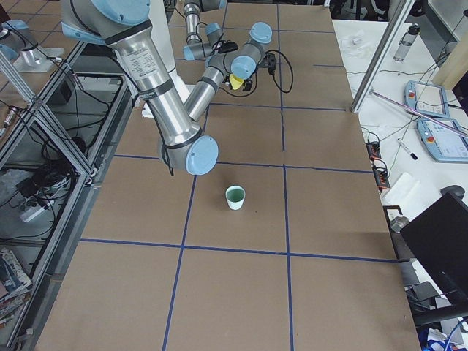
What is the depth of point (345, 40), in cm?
201.8
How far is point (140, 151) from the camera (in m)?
1.292
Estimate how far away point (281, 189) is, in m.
1.166
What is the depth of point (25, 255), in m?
1.729
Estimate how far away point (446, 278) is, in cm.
86.1
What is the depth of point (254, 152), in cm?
128.2
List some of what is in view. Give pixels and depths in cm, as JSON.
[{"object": "clear water bottle", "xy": [408, 39], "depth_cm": 181.0}, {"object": "aluminium frame post", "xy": [401, 12], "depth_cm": 101.6}, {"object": "black monitor", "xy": [436, 240], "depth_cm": 84.1}]
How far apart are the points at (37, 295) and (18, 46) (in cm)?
148.8
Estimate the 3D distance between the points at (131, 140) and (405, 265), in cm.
131.1
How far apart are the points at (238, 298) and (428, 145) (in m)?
1.254
